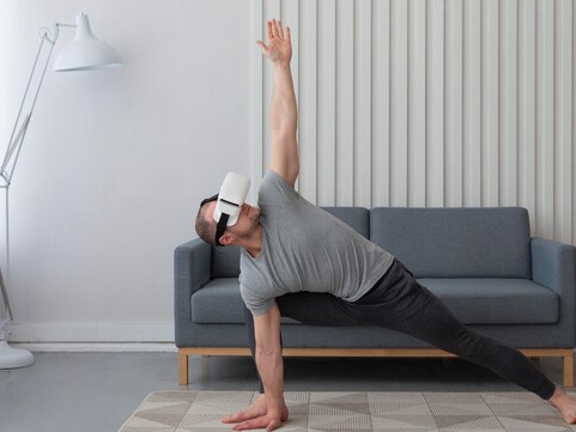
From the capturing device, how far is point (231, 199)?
118 inches

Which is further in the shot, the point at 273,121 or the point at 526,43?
the point at 526,43

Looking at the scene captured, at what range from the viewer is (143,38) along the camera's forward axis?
494cm

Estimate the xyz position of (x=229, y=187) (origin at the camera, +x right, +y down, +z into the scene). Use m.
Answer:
(-0.19, -0.09, 2.99)

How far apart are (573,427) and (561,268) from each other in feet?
3.04

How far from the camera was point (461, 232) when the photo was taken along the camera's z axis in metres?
4.62

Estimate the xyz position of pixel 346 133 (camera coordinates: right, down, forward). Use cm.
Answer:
(31, -43, 489)

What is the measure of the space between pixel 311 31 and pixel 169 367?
1855mm

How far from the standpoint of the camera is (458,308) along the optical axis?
13.1 ft

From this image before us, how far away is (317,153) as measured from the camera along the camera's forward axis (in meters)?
4.90

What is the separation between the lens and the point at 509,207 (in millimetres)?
4701

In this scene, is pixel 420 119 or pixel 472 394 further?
pixel 420 119

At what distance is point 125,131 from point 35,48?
0.64 metres

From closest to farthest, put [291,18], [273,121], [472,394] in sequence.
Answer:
[273,121] → [472,394] → [291,18]

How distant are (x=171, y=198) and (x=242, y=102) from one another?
0.63 m

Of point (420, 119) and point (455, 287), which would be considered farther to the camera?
point (420, 119)

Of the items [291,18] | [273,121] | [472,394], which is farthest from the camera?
[291,18]

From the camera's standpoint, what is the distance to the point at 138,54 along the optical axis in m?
4.95

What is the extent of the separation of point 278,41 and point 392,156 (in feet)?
5.97

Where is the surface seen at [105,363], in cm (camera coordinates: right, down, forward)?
(-89, 72, 459)

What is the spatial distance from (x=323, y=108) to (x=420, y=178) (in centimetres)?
62

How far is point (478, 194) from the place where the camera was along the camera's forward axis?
4888 millimetres

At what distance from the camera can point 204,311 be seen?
4.05 meters
